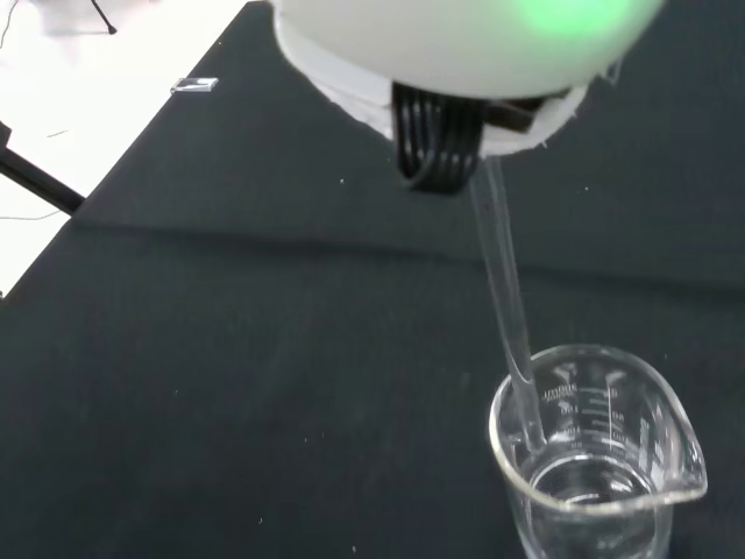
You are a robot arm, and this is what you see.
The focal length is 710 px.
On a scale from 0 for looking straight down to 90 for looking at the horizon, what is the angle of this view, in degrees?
44
